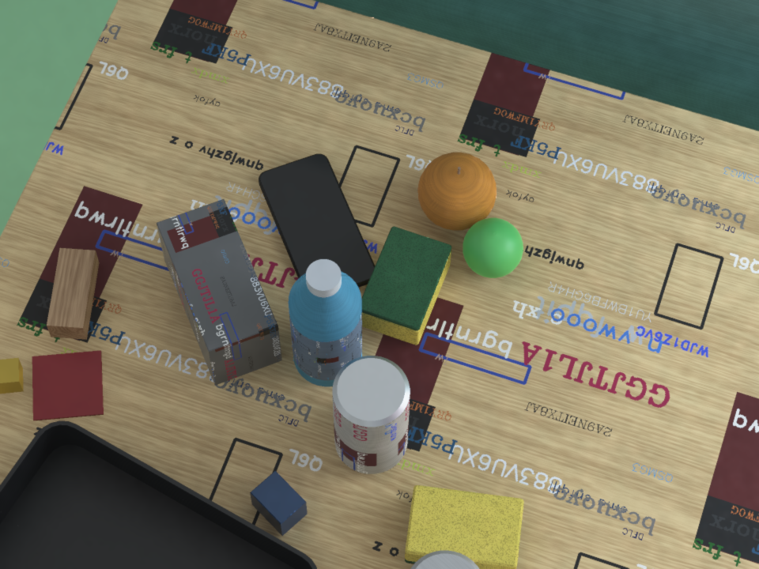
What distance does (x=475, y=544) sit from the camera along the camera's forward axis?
159.4 cm

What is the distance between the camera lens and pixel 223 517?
159.7 centimetres

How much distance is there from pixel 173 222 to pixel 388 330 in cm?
22.2

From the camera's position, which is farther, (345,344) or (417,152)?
(417,152)

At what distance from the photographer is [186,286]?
64.98 inches

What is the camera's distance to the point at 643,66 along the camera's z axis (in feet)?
6.263

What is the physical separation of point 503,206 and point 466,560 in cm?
41.5

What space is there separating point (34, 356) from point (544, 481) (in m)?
0.484

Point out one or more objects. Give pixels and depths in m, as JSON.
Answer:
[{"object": "bottle", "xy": [325, 322], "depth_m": 1.580}, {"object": "tile", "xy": [67, 386], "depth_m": 1.689}]

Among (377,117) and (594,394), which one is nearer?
(594,394)

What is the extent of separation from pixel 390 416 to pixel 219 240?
0.817ft

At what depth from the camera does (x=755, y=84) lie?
6.135 ft

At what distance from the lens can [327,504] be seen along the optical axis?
1641 mm

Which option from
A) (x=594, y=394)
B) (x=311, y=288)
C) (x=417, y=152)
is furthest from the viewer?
(x=417, y=152)

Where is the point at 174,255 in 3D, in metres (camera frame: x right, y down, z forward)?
(-0.186, -0.026, 1.664)

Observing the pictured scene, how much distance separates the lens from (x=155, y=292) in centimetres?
173.3

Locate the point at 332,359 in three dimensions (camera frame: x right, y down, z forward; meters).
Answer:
(-0.042, 0.067, 1.637)

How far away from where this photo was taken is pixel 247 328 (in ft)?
5.356
